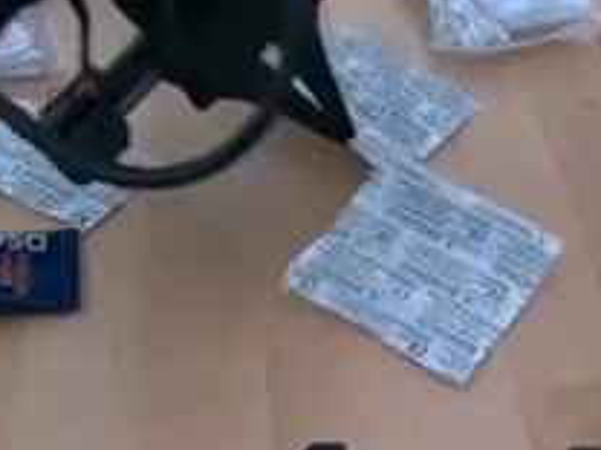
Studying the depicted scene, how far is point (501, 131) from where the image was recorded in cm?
45.4

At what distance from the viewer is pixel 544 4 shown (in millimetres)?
495

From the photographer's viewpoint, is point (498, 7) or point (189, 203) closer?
point (189, 203)

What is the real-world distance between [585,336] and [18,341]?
8.79 inches

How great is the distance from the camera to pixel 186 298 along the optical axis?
0.387 meters

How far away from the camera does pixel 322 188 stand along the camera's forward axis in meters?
0.431

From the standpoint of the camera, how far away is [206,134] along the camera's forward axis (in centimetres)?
46.0

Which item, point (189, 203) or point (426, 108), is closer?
point (189, 203)

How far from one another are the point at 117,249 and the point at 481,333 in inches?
6.21

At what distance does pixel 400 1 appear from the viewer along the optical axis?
0.535 meters

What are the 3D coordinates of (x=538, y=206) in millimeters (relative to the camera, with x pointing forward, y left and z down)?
(416, -107, -8)

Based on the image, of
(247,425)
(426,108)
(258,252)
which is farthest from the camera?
(426,108)

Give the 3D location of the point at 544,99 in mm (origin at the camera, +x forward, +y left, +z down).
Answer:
(469, -122, -62)

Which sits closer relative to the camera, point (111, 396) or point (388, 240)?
point (111, 396)

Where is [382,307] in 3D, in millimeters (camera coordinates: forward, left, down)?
(378, -34, 34)

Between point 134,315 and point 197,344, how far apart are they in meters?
0.031

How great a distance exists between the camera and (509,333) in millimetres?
366

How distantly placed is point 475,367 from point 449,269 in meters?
0.051

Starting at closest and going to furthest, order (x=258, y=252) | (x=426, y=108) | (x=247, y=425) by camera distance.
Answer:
(x=247, y=425), (x=258, y=252), (x=426, y=108)

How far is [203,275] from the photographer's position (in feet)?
1.299

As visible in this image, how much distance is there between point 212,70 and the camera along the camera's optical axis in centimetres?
37.5

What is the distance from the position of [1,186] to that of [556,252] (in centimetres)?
24.8
